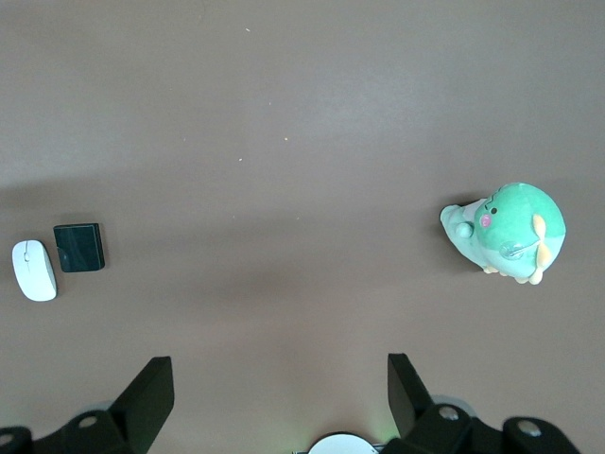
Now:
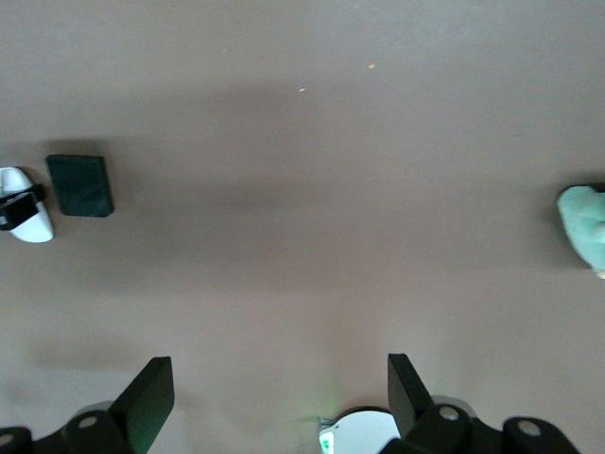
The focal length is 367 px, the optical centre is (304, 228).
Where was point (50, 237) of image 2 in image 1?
[54, 295]
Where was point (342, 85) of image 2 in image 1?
[268, 153]
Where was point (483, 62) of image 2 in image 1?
[360, 129]
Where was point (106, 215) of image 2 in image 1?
[98, 268]
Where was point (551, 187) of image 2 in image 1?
[433, 209]
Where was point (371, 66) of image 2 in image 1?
[286, 139]
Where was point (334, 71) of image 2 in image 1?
[261, 145]
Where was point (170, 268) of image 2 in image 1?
[150, 311]
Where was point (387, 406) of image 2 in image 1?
[352, 429]
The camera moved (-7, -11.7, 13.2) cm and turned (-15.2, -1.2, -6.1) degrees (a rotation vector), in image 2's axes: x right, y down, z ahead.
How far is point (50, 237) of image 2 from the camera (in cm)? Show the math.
Match in image 1: (54, 295)
Lens distortion: small
With the camera's turn undone = (54, 295) rotated by (15.2, 1.2, 6.1) degrees = (65, 171)
Shift in y = 171 - 237 = -66 px
Pixels from centre = 171 - 228 = -57 px
Depth = (focal length × move down - pixels from centre × move ahead) / shift = (367 × (-11.7) - (-57) × 13.2) / (-66) = (-4293.9 - (-752.4)) / (-66) = -3541.5 / (-66) = 53.7 cm
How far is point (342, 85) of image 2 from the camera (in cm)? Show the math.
Match in image 1: (268, 153)
Lens distortion: small
With the camera's turn undone = (268, 153) rotated by (15.2, 1.2, 6.1) degrees = (287, 40)
Shift in x = 287 - 342 = -55 px
Pixels from centre = 287 - 304 = -17 px
Depth = (focal length × move right - pixels from centre × move ahead) / shift = (367 × (-7) - (-17) × 13.2) / (-55) = (-2569 - (-224.4)) / (-55) = -2344.6 / (-55) = 42.6 cm
